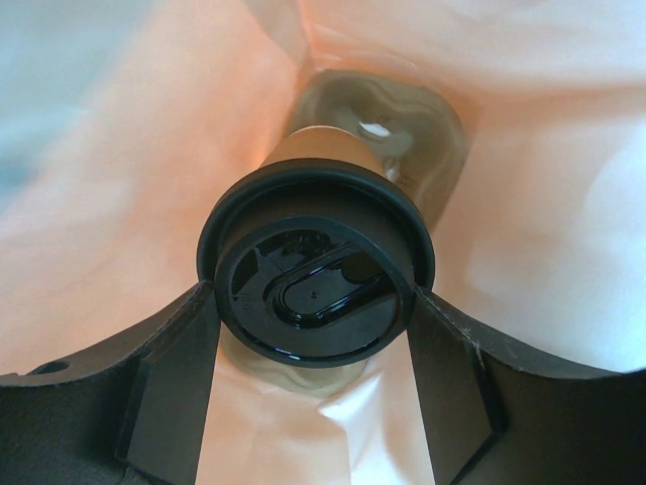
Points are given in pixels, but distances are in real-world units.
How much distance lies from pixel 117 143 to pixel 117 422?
0.706ft

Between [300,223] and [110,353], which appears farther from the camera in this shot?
[300,223]

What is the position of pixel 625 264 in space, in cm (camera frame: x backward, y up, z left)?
(-22.1, -1.1, -17.0)

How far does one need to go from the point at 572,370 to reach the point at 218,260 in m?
0.103

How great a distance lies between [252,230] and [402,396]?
9.02 inches

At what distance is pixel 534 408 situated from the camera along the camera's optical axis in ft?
0.205

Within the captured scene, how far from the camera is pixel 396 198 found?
0.426ft

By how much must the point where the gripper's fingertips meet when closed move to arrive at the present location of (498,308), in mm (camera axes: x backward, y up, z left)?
(-111, -24, -118)

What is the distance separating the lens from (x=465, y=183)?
0.271 m

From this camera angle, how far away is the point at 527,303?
0.250 metres

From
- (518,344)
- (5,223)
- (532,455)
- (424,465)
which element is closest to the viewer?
(532,455)

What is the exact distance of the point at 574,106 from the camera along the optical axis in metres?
0.234

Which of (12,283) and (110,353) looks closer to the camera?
(110,353)

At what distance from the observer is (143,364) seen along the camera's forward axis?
0.081m

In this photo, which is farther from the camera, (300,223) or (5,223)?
(5,223)

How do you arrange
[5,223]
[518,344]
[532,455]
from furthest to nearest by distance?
[5,223] > [518,344] > [532,455]

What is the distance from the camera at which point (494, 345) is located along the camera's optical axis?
3.46 inches

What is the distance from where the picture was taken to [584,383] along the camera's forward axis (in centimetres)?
5.1

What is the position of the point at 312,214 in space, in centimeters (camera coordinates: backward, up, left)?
(-11.8, 0.9, 0.3)

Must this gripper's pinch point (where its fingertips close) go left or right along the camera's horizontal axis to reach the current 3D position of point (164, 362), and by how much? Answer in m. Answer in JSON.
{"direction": "left", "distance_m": 0.034}

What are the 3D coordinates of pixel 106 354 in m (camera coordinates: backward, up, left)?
(-0.081, -0.023, 0.045)

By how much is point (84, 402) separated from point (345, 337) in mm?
97

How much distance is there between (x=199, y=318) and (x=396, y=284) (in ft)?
0.205

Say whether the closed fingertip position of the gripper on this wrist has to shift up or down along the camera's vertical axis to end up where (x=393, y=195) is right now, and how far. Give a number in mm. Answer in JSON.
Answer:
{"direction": "up", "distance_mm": 34}

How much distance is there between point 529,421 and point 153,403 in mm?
74

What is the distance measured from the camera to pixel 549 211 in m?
0.242

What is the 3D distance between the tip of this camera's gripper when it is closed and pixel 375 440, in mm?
218
